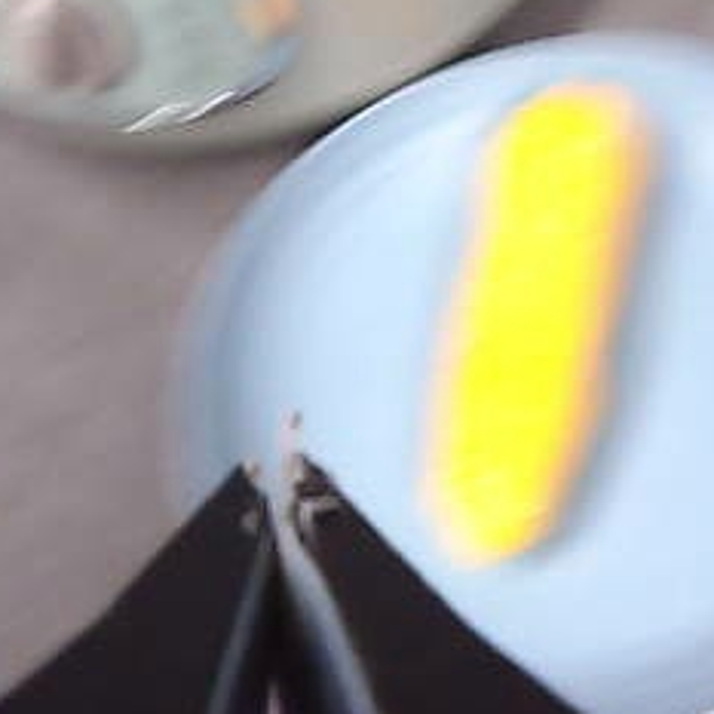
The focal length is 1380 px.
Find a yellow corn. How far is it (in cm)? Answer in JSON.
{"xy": [565, 173], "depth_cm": 37.0}
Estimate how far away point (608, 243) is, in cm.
36.6
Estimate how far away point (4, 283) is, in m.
0.45
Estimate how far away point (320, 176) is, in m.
0.41
